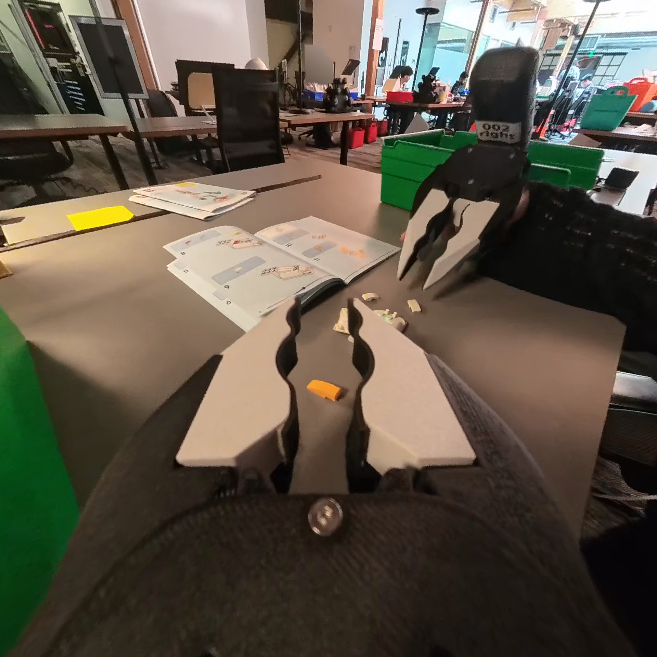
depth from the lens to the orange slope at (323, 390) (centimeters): 20
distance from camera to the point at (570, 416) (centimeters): 19
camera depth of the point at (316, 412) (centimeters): 19
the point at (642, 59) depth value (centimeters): 378
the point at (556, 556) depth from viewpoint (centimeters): 5
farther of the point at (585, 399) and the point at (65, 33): point at (65, 33)
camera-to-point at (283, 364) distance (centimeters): 9
